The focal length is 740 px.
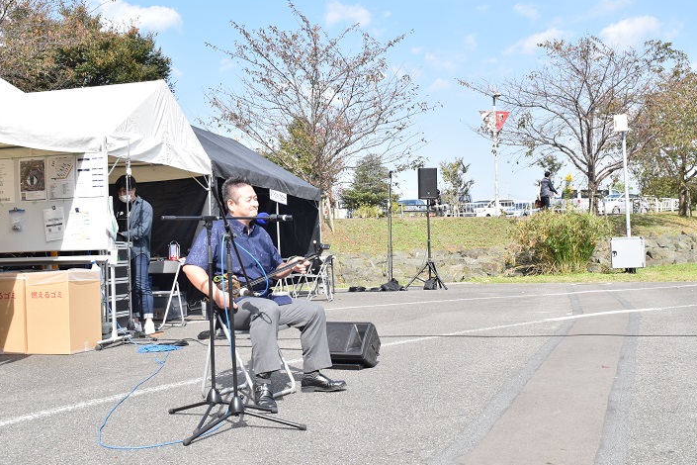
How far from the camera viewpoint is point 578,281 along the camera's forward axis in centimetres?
1731

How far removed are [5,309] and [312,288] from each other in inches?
281

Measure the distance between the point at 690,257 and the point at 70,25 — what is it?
2017 cm

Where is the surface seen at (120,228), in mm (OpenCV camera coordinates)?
(-3502, -69, 11418)

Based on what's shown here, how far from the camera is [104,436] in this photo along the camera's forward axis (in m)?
4.24

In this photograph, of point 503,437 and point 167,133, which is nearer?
point 503,437

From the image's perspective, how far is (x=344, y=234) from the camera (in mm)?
26254

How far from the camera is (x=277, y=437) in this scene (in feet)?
13.5

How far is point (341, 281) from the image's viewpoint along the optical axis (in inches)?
804

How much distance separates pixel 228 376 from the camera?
18.8ft

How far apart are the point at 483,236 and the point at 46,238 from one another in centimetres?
2047

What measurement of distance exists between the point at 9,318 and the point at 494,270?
16.1 metres

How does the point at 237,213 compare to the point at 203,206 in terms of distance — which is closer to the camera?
the point at 237,213

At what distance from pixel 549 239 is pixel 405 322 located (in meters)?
11.4

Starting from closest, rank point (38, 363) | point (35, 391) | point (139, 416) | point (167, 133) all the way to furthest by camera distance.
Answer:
point (139, 416), point (35, 391), point (38, 363), point (167, 133)

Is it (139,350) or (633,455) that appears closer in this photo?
(633,455)

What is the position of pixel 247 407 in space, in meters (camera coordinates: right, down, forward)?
(-0.62, 1.07, 4.59)

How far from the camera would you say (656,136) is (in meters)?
26.5

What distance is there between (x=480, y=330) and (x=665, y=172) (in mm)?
29634

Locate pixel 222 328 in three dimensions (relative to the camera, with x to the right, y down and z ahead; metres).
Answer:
(-0.84, 0.65, 5.02)

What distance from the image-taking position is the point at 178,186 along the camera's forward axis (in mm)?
11946

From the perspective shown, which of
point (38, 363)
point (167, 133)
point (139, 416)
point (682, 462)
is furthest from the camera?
point (167, 133)

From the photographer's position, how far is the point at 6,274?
7.49 meters
